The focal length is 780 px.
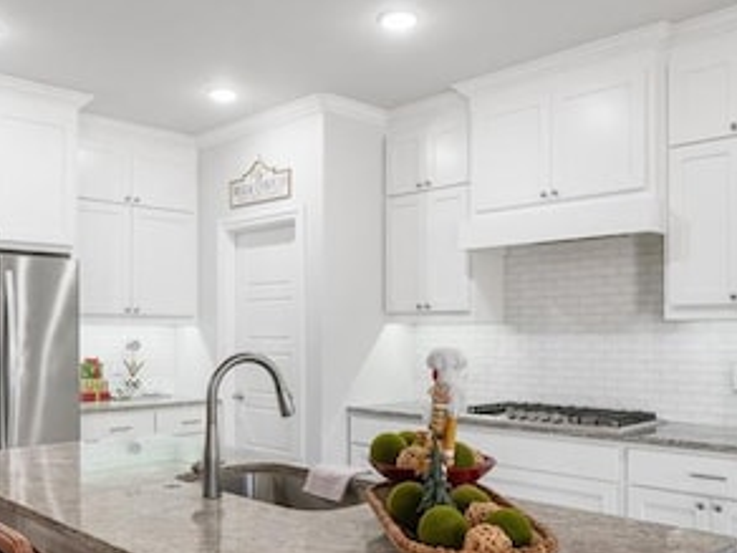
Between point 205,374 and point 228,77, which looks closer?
point 228,77

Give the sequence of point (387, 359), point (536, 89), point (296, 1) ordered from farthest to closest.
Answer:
point (387, 359) > point (536, 89) > point (296, 1)

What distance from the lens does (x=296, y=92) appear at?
4.47m

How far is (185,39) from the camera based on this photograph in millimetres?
3656

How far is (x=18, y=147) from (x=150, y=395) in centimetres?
188

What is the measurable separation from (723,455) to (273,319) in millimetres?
2701

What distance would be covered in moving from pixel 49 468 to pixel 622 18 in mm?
2941

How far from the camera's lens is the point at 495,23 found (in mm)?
3538

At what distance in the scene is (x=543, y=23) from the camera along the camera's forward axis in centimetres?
355

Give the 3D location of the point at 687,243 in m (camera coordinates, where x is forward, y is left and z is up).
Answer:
(3.52, -1.40, 0.14)

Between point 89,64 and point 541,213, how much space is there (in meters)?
2.38

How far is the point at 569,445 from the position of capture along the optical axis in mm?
3461

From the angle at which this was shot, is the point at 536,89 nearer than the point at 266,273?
Yes

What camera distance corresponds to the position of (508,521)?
4.40ft

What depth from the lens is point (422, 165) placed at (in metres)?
4.65

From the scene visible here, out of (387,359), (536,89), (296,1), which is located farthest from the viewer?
(387,359)

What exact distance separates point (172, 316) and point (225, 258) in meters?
0.54

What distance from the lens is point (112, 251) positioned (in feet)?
16.2

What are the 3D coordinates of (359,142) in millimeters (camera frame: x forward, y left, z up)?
(4736, 62, 789)

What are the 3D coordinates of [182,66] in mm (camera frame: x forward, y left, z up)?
(4018, 952, 1057)

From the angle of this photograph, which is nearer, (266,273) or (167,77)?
(167,77)

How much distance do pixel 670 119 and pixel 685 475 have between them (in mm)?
1565

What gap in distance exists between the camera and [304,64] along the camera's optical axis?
4016 millimetres
